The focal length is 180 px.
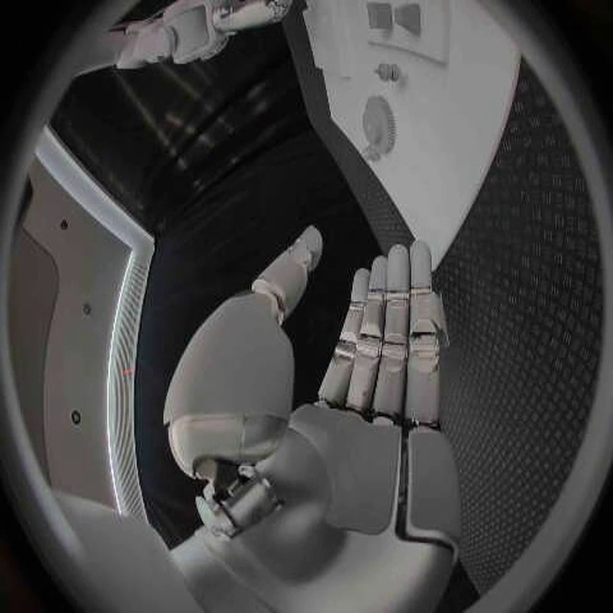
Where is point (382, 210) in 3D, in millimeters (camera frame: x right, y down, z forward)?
(108, -115, 232)

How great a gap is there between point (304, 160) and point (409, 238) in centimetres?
113.9

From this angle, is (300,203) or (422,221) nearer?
(422,221)

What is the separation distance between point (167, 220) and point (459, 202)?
183.3 centimetres

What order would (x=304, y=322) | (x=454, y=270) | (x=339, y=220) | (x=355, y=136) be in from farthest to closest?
(x=339, y=220)
(x=304, y=322)
(x=355, y=136)
(x=454, y=270)

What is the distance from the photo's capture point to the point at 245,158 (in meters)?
1.137

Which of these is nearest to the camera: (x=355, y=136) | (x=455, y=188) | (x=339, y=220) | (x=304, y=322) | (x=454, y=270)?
(x=455, y=188)

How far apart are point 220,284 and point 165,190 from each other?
91.9 cm

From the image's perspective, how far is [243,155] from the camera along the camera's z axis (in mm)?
1111

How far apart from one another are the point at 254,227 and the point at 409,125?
1.017 metres

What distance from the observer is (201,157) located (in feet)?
3.283

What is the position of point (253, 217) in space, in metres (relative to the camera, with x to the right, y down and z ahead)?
(-0.350, -0.449, 1.018)

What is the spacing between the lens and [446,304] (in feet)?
0.494

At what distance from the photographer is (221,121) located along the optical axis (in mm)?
881

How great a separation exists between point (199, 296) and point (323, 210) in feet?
2.832

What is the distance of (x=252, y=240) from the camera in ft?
3.234

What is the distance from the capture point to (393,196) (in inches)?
7.23

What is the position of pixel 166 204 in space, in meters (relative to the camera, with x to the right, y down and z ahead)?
(-1.207, -0.694, 1.100)

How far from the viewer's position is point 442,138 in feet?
0.280

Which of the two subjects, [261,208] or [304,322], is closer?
[304,322]

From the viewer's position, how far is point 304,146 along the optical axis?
1077 millimetres

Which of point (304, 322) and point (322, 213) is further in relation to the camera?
point (322, 213)

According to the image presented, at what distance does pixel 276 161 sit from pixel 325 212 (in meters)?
0.536
